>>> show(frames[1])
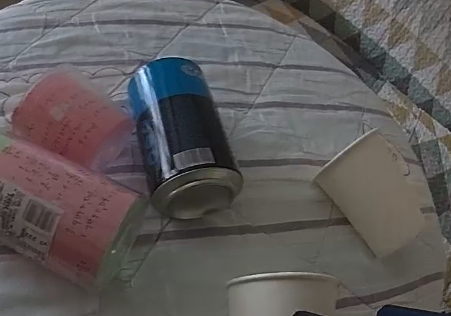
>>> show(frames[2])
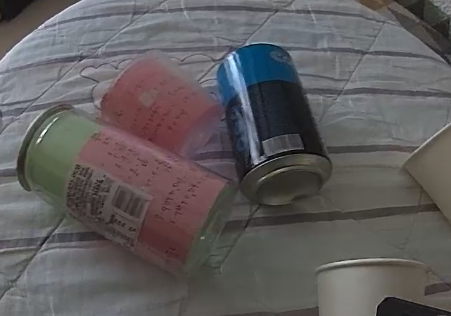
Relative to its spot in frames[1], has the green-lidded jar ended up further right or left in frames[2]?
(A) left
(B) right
(B) right
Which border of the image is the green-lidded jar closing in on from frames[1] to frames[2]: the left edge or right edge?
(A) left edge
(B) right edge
(B) right edge
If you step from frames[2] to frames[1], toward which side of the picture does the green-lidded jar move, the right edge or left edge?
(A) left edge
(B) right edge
(A) left edge
